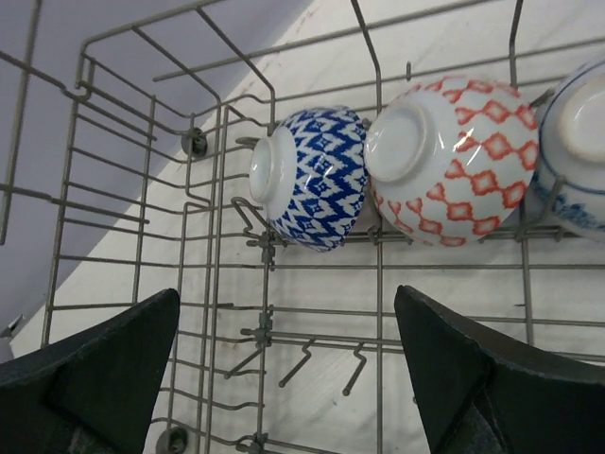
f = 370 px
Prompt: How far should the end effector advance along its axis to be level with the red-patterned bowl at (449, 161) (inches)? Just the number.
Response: 3.2

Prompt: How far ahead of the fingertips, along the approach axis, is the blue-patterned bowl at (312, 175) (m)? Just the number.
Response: 0.106

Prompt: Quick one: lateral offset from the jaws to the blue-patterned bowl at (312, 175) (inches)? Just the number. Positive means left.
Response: -0.4

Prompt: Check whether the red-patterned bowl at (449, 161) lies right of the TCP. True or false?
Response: true

